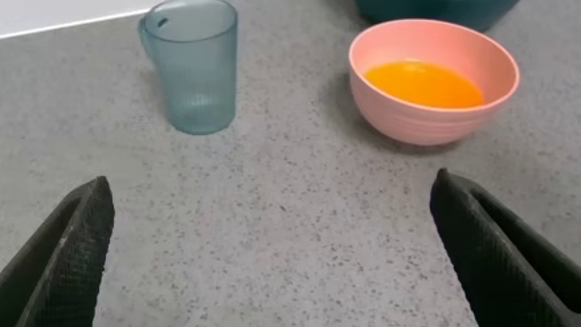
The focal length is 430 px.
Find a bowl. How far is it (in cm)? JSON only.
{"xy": [422, 111], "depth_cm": 34.5}
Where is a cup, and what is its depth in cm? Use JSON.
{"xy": [189, 65], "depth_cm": 36.8}
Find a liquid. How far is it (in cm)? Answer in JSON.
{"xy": [428, 81], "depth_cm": 44.0}
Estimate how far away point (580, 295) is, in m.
0.083
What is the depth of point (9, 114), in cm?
47.3
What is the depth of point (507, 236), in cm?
9.9
